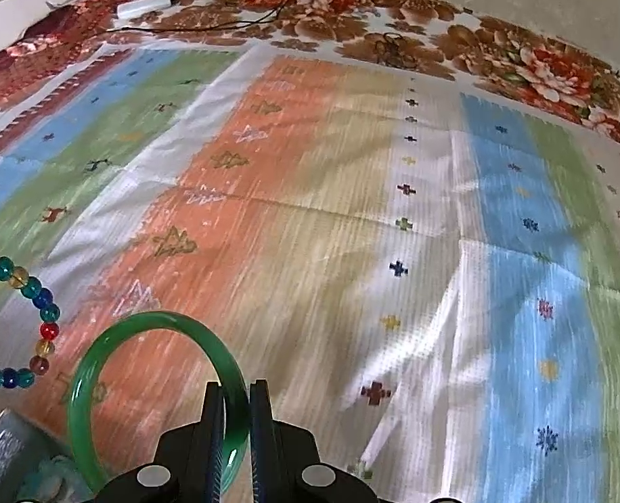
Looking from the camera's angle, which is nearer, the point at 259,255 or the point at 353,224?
the point at 259,255

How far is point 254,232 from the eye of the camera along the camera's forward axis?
1.181ft

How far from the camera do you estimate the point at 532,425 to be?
0.817 ft

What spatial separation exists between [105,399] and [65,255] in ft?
0.49

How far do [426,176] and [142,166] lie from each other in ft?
1.01

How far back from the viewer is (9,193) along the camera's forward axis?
38.2 centimetres

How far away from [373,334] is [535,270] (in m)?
0.18

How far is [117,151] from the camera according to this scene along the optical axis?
1.450 feet

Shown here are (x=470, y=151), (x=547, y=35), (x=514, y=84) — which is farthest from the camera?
(x=547, y=35)

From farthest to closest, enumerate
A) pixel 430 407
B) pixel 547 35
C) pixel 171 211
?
1. pixel 547 35
2. pixel 171 211
3. pixel 430 407

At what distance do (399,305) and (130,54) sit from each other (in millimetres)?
704

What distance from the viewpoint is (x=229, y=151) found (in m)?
0.45

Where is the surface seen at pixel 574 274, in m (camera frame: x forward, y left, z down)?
(0.355, -0.266, 0.014)

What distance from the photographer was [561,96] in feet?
2.29

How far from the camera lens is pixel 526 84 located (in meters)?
0.71

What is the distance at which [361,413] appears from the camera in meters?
0.25

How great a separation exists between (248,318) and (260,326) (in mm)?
12

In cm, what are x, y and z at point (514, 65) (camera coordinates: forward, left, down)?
(73.9, -44.1, -39.4)

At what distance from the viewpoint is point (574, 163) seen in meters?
0.53

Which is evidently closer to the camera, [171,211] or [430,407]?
[430,407]

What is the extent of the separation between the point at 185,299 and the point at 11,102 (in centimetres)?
59.1

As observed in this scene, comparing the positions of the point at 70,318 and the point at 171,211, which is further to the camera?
the point at 171,211

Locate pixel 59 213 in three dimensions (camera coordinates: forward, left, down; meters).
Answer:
(0.359, 0.245, -0.043)
